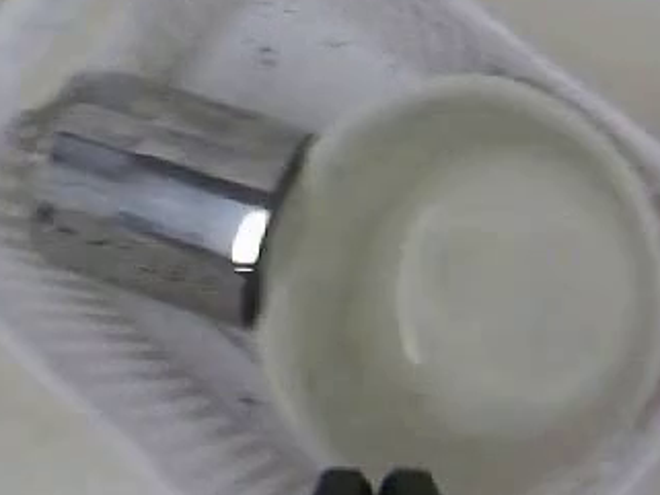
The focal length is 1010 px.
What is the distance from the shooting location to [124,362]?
317 millimetres

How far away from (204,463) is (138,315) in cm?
8.1

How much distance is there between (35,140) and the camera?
32.1 cm

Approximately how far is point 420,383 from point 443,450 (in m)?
0.025

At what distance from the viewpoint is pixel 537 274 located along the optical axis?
1.110 ft

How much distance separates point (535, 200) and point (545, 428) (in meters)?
0.076

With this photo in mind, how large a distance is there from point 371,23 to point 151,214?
111 millimetres

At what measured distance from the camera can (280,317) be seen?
0.319 m

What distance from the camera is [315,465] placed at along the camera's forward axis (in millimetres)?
341

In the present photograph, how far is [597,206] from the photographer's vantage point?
13.21 inches

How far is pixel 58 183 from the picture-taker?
1.013 ft

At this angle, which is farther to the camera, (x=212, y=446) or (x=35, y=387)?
(x=35, y=387)

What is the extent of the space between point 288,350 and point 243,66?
10.9 cm

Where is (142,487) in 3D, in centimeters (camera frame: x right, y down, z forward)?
(-6.6, 8.4, 35.4)

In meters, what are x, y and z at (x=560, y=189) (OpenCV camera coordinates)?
(0.077, -0.019, 0.340)

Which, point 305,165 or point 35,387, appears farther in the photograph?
point 35,387

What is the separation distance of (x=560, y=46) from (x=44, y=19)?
6.60 inches

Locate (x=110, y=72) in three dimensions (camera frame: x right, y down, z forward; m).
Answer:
(-0.076, -0.061, 0.357)

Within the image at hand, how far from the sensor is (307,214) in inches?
12.60

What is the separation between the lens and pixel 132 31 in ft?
1.169
